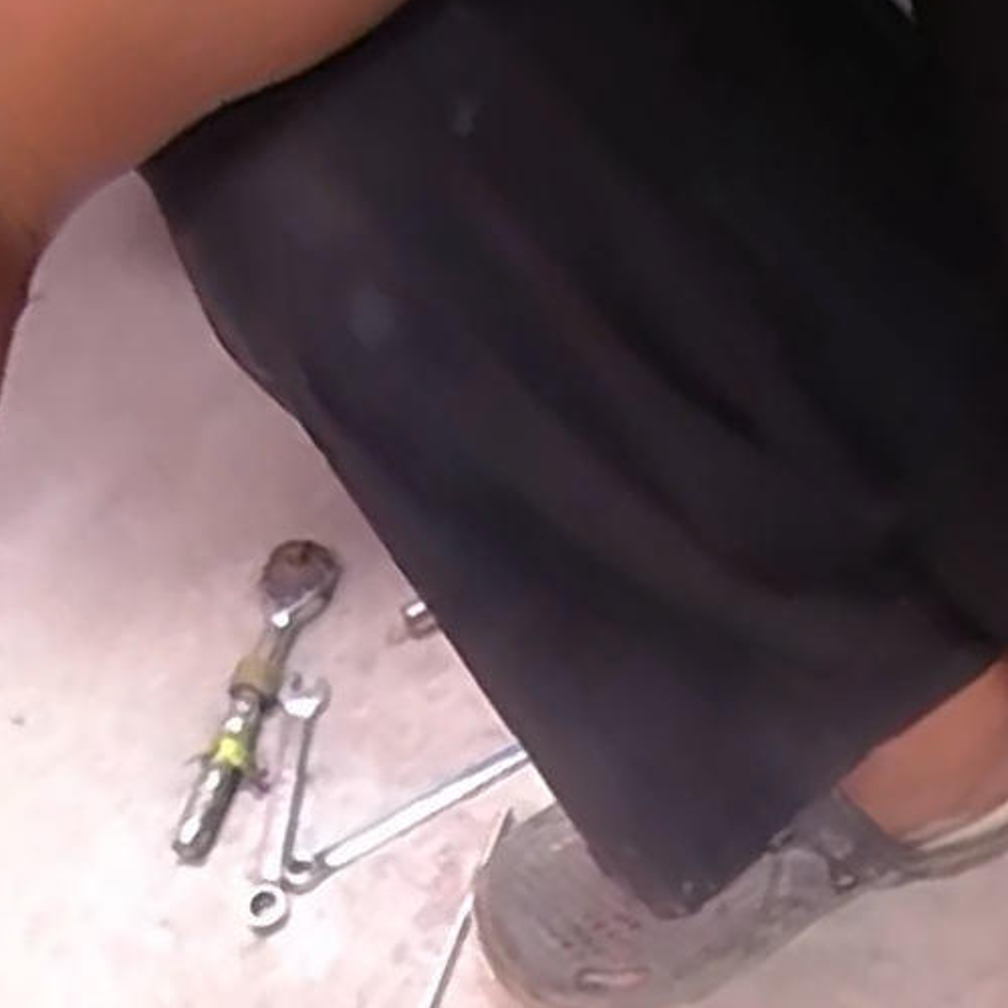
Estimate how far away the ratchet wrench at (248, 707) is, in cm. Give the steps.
Edges: (313, 541), (188, 865)
Physical size parallel to the image plane ≈ 17.6 cm
Size in pixels = √((313 − 188)² + (865 − 541)²) = 347 px
Focal length ≈ 1440 px
Distance = focal length × physical size / size in pixels = 1440 × 17.6 / 347 = 73.0 cm
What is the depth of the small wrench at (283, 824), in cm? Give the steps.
Edges: (314, 679), (273, 936)
Physical size parallel to the image plane ≈ 12.4 cm
Size in pixels = √((314 − 273)² + (936 − 679)²) = 260 px
Distance = focal length × physical size / size in pixels = 1440 × 12.4 / 260 = 68.7 cm
